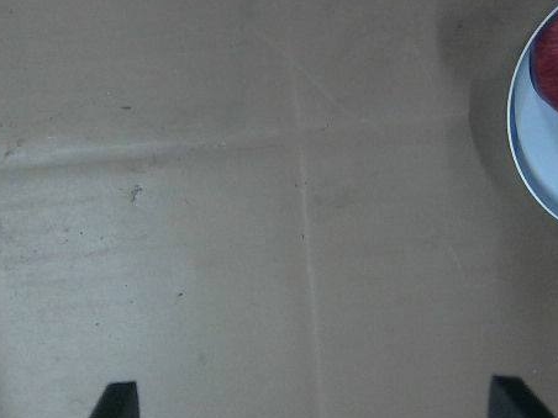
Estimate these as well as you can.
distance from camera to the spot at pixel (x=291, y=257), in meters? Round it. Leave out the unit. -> 0.42
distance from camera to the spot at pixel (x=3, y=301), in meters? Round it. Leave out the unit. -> 0.42
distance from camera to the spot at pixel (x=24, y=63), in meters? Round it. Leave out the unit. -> 0.40
